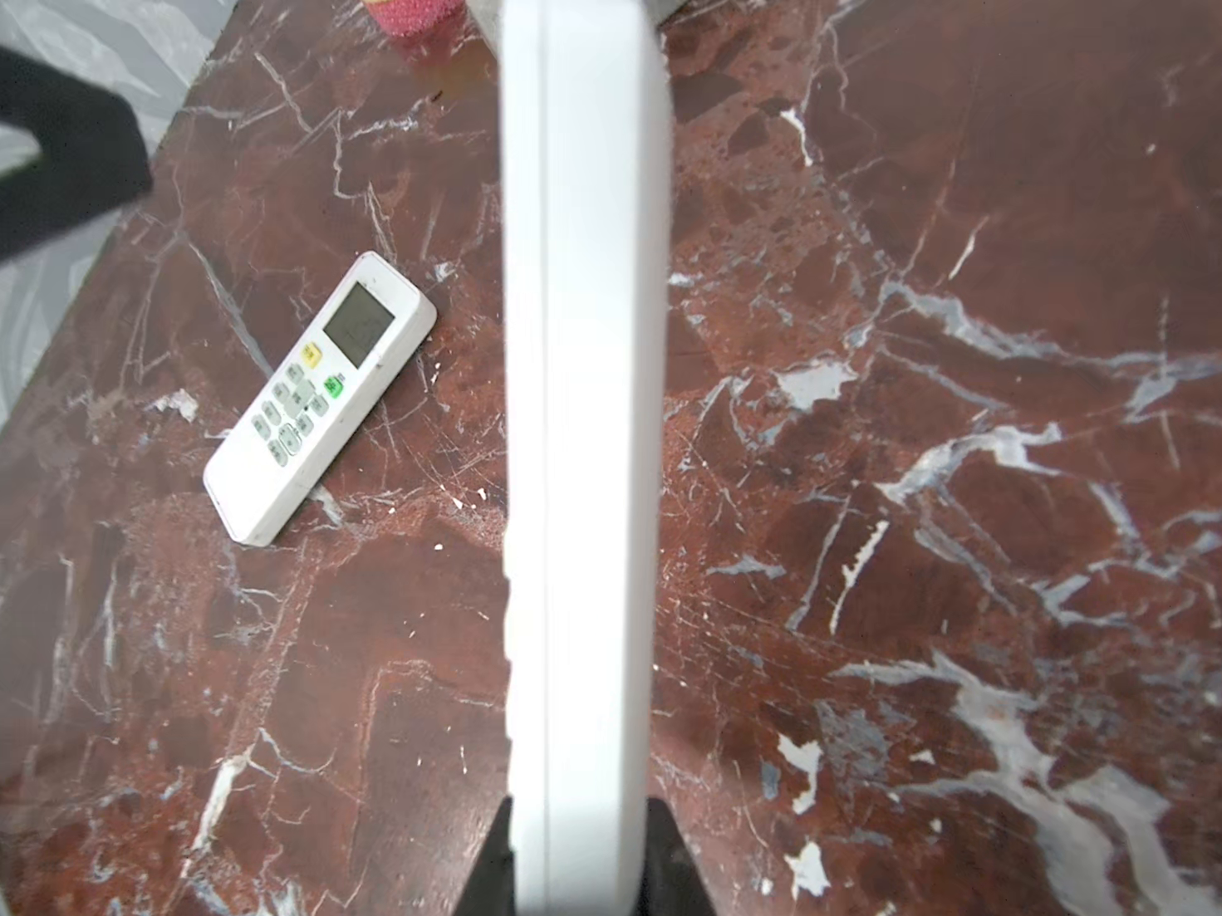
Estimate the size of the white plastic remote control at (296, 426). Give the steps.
Actual size: about 13.0 cm
Opposite edges: (224, 524), (405, 278)
Size in pixels = sqrt((405 - 224)^2 + (524 - 278)^2) = 305 px
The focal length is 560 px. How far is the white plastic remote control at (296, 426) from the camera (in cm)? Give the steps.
Distance = focal length * actual size / size in pixels = 560 * 13.0 / 305 = 23.9 cm
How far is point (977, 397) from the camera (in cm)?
15.2
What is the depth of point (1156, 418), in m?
0.134
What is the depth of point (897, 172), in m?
0.179
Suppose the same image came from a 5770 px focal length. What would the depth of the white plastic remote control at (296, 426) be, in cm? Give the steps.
Distance = focal length * actual size / size in pixels = 5770 * 13.0 / 305 = 245.9 cm
